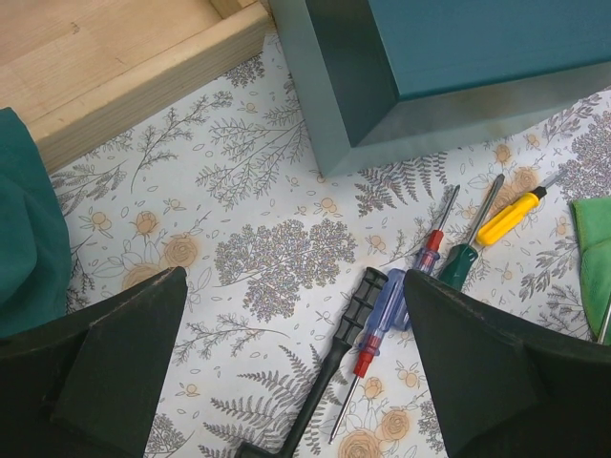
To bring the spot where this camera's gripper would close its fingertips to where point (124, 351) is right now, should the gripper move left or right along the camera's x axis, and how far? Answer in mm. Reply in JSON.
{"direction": "left", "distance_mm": 44}

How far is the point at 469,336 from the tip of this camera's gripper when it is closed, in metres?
0.071

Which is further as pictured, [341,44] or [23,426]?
[341,44]

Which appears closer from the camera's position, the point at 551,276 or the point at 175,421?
the point at 175,421

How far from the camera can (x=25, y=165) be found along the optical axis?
256 millimetres

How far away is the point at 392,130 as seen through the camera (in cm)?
25.8

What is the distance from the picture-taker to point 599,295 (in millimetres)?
396

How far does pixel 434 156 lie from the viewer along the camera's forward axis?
0.390 meters

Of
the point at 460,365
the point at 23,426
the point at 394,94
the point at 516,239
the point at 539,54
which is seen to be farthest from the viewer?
the point at 516,239

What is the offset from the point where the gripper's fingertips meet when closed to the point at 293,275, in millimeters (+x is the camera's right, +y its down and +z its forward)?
(-3, 21, 193)

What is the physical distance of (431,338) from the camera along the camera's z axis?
12.1 centimetres

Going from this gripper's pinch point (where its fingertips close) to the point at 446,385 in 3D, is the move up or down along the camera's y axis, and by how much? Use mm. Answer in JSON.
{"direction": "down", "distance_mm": 27}

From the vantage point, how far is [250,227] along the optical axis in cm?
34.1

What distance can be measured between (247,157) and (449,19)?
0.645 feet

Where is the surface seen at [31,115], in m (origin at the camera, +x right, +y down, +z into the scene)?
(-0.225, -0.098, 0.312)

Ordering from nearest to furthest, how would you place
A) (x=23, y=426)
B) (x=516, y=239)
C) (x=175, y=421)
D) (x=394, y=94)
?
1. (x=23, y=426)
2. (x=394, y=94)
3. (x=175, y=421)
4. (x=516, y=239)

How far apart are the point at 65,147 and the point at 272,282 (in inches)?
7.93

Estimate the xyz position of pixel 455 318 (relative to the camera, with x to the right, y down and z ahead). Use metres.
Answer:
(0.043, 0.024, 0.102)

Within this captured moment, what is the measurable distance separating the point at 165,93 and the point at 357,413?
1.079 feet

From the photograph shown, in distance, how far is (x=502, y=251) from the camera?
0.390 meters

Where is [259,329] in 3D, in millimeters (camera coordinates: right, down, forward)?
(-34, 85, 329)

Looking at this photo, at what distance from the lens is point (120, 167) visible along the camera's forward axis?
0.326 metres

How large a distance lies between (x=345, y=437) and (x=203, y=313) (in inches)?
6.57

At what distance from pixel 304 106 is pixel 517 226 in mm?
260

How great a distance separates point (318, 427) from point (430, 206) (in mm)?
236

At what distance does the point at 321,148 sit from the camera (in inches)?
13.37

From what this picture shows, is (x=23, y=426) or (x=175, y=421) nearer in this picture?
(x=23, y=426)
